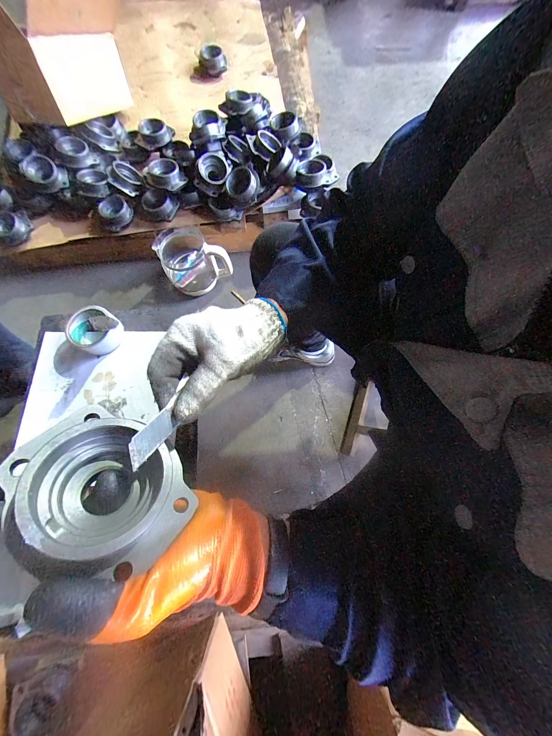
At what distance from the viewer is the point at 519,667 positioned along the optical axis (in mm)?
181

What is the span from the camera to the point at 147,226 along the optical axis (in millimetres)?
873

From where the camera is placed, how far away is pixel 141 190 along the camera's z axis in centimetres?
84.1

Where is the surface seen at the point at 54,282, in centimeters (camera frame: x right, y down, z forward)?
(-80.2, -30.9, 95.9)

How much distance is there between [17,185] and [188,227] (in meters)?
0.530

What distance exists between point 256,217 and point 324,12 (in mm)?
1575

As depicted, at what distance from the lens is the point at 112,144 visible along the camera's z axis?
91.9 cm

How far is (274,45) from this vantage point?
118.8cm

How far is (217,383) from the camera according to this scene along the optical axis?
0.208 metres

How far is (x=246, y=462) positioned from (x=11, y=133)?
141.5cm

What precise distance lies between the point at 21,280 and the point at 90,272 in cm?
22.3

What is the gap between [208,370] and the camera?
0.679 ft

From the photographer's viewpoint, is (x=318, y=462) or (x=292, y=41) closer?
(x=318, y=462)

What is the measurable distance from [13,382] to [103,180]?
2.169 ft

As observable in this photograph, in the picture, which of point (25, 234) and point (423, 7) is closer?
point (25, 234)

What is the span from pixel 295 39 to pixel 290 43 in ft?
0.181

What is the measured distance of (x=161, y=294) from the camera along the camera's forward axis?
920 mm

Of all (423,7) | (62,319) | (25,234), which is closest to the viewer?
(62,319)

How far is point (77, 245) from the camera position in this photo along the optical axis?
889mm

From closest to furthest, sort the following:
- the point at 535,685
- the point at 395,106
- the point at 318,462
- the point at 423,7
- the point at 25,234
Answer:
the point at 535,685 → the point at 318,462 → the point at 25,234 → the point at 395,106 → the point at 423,7

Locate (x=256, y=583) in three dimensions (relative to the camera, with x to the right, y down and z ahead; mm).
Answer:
(-14, 156, 193)

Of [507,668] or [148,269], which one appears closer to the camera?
[507,668]

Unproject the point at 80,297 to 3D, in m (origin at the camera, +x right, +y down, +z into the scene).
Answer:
(-0.722, -0.256, 0.978)
